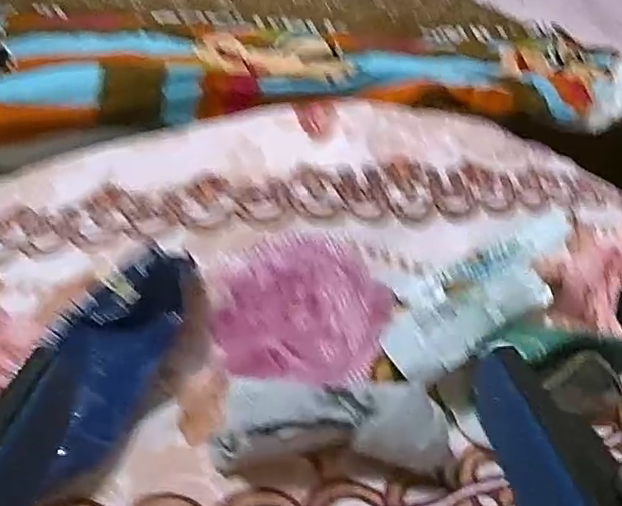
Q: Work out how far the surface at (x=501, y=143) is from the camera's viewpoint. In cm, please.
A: 35.2 centimetres or so.
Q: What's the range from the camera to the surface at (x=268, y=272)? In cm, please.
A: 23.3 centimetres from the camera.
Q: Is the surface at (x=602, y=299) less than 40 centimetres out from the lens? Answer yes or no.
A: Yes.
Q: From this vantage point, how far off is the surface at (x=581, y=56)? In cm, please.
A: It's 109.8 centimetres away.
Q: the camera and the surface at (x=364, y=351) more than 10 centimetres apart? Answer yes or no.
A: Yes.
